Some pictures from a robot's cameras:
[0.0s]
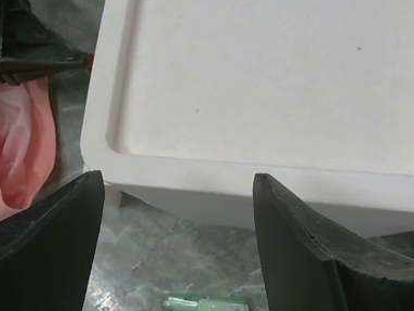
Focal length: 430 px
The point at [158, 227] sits 45.5 cm from the camera.
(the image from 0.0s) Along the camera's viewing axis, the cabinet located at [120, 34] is 22.8 cm out.
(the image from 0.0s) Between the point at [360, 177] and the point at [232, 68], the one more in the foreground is the point at [360, 177].
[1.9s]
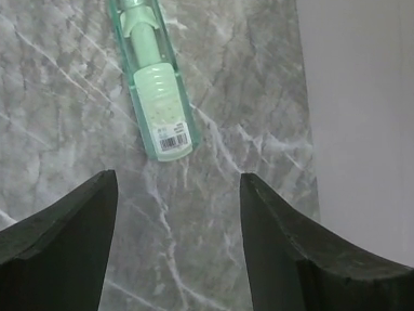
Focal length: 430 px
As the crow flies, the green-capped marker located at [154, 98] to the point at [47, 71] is 5.0 cm.
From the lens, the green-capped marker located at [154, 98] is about 19.5 cm away.
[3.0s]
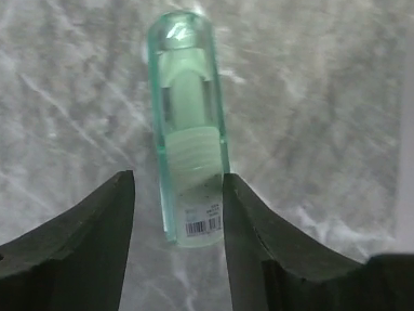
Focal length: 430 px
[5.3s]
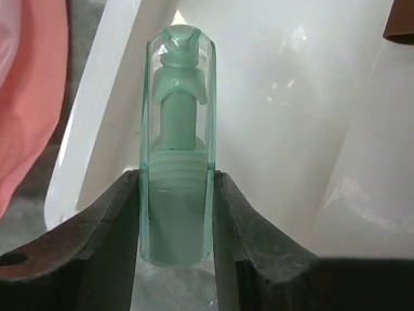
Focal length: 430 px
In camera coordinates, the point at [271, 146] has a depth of 25.1 cm.
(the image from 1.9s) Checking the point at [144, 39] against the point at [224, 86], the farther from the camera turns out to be the point at [224, 86].
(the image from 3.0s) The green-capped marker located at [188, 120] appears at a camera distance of 13.9 cm.
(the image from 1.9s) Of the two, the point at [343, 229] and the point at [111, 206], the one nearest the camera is the point at [111, 206].
